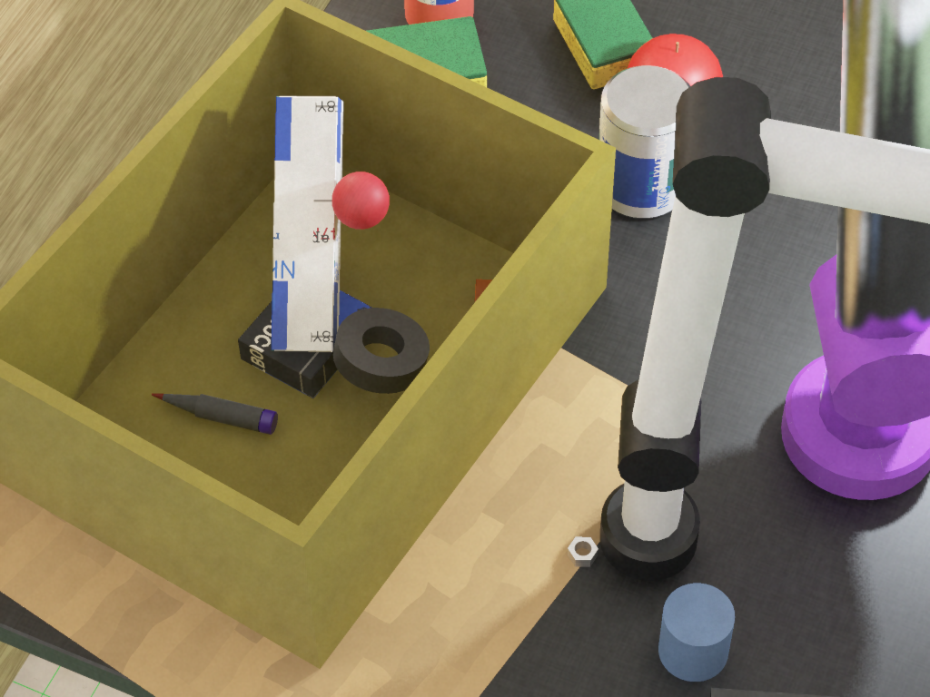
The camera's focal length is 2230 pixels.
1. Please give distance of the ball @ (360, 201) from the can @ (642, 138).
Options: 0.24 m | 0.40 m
0.24 m
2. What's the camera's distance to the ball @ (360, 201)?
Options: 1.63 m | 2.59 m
1.63 m
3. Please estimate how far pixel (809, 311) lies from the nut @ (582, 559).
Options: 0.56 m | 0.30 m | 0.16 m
0.30 m
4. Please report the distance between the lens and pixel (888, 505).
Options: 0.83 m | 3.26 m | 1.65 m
1.65 m
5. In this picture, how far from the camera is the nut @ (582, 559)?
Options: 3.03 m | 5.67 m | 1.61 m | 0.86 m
1.61 m
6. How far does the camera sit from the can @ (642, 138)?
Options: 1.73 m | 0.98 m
1.73 m
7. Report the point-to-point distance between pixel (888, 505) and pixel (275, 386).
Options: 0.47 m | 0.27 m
0.47 m
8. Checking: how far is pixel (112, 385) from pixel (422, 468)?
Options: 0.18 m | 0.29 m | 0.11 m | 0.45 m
0.29 m
